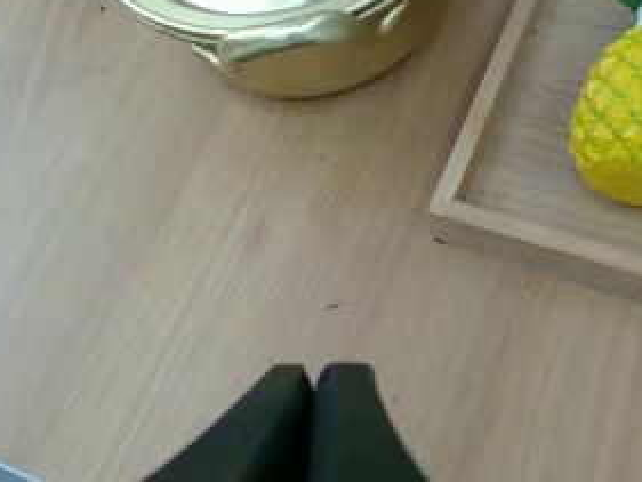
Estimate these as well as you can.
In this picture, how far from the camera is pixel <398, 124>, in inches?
15.4 inches
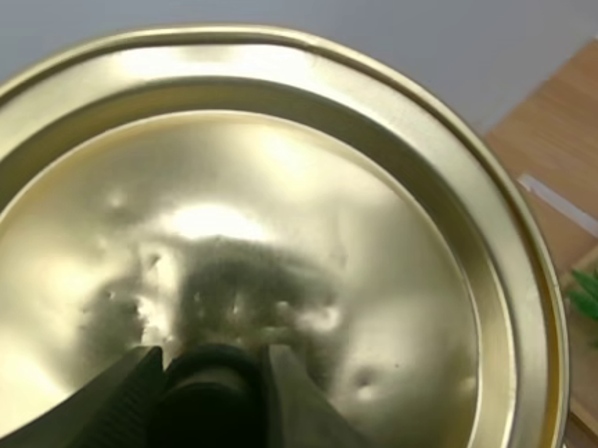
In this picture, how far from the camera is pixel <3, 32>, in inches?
8.2 inches
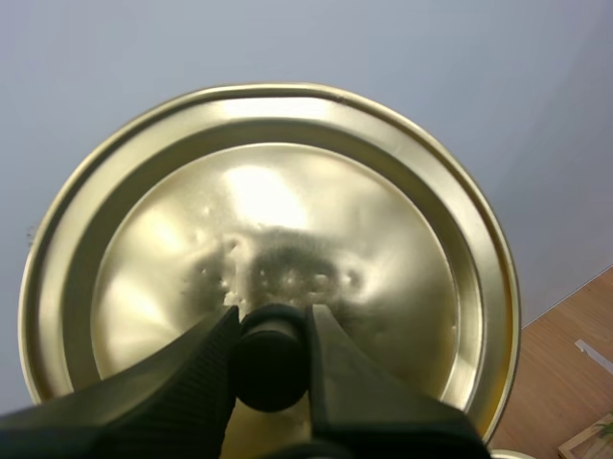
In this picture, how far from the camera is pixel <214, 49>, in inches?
9.9 inches
